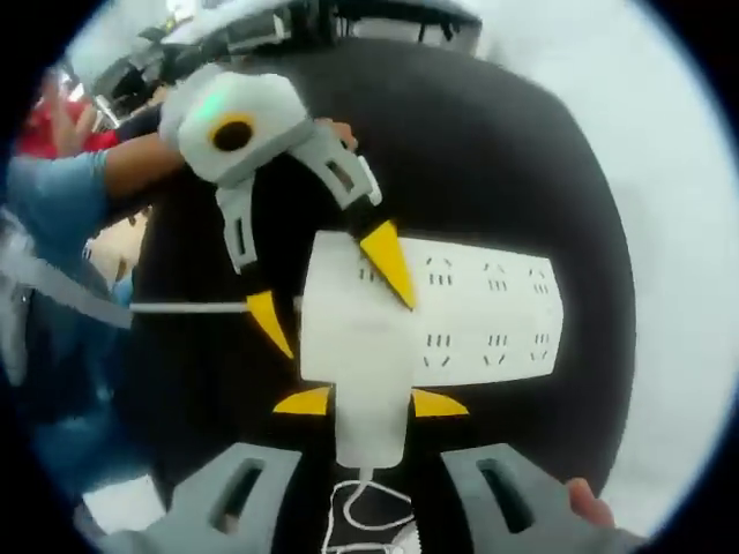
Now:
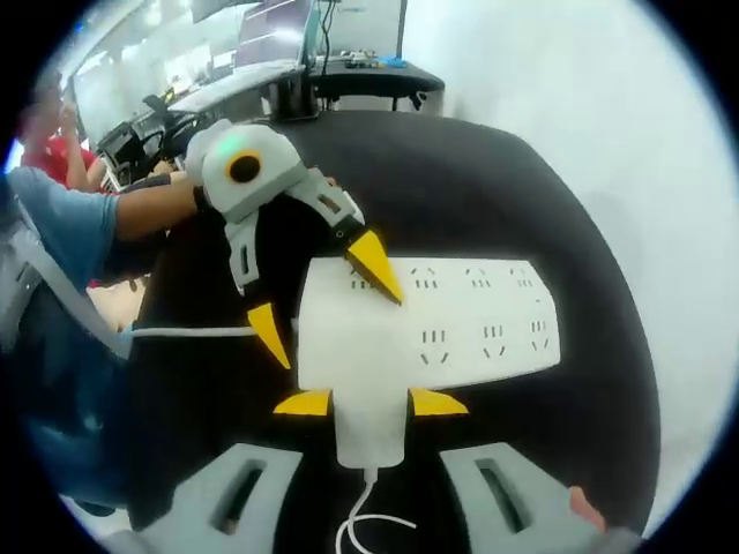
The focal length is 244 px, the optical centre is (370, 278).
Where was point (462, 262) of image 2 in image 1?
[482, 253]
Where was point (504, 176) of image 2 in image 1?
[537, 143]
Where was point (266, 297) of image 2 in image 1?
[265, 284]
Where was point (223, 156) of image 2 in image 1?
[204, 124]
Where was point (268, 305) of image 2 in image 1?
[268, 292]
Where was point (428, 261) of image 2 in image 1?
[447, 248]
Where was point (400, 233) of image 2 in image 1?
[418, 200]
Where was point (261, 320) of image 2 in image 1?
[260, 306]
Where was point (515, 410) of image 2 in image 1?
[499, 406]
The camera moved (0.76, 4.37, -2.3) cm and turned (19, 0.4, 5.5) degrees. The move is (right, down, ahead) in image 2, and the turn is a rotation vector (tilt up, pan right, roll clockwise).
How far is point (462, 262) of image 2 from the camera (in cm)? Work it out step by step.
In image 1: (482, 253)
Lens distortion: too large to triangulate
Depth: about 19.0 cm
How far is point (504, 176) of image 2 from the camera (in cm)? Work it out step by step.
In image 1: (537, 143)
Lens distortion: too large to triangulate
Depth: about 33.6 cm
